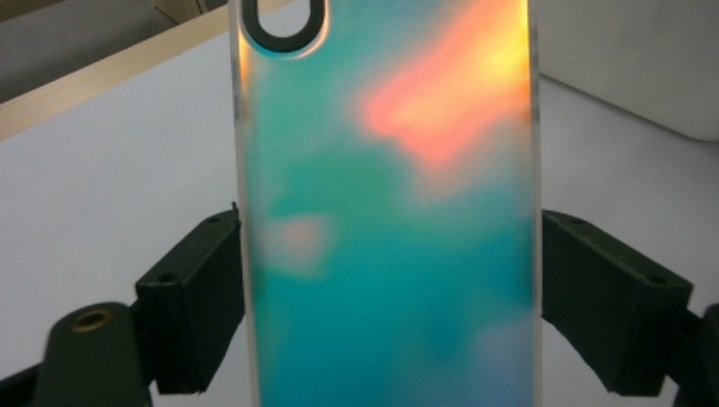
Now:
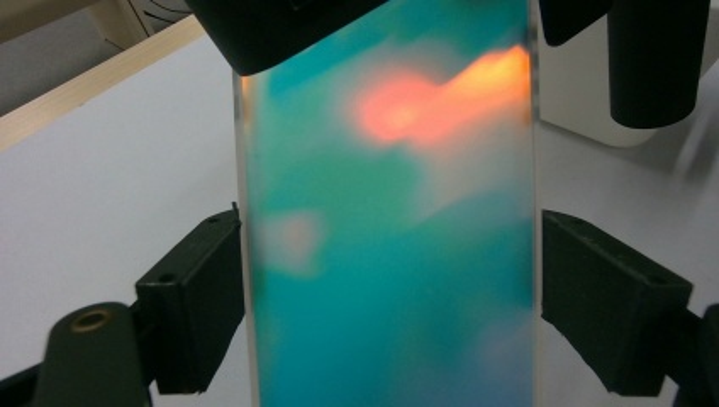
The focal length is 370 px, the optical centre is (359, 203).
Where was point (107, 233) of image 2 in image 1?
[207, 168]
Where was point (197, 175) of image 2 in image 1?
hidden
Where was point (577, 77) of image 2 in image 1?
[671, 66]
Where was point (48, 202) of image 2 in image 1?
[150, 136]
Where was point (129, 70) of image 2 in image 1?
[211, 28]
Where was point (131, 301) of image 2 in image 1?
hidden
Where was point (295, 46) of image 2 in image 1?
moved
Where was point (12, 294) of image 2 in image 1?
[126, 211]
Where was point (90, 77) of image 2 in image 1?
[174, 31]
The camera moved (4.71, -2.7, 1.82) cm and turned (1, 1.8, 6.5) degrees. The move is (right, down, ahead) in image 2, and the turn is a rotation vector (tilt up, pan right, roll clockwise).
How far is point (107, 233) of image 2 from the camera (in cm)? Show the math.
In image 1: (207, 168)
Lens distortion: small
Without the rotation = (207, 168) rotated by (-1, -1.8, -6.5) degrees = (191, 192)
Disparity in x = 191 - 107 = 84 px
Pixels from centre = 191 - 359 = -168 px
Depth = (focal length * move right - pixels from centre * move ahead) / disparity = (370 * 4.71 - (-168) * 1.82) / 84 = (1742.7 - (-305.76)) / 84 = 2048.46 / 84 = 24.4 cm
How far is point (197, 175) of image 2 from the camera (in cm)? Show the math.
In image 1: hidden, so can't triangulate
Depth ~ 26.5 cm
